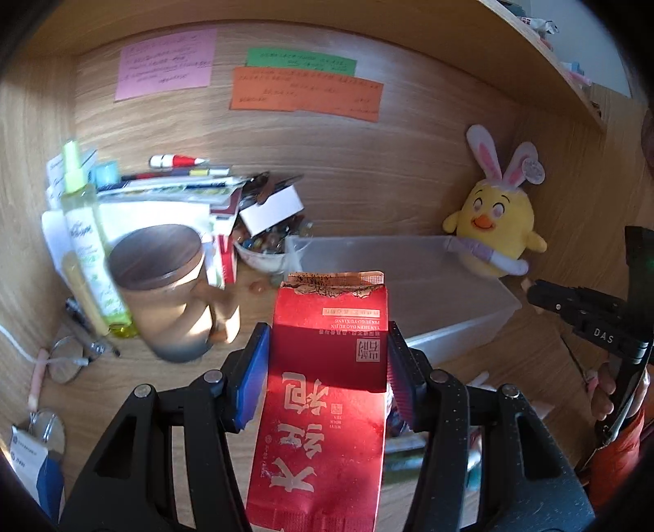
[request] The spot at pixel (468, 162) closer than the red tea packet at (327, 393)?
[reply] nope
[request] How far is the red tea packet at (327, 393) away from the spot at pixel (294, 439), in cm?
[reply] ~2.4 centimetres
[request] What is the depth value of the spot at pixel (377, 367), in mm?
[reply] ~100 millimetres
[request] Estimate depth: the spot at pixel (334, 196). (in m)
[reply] ~0.382 metres
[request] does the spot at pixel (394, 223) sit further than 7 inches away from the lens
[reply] yep
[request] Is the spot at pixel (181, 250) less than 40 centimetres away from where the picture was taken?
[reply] yep
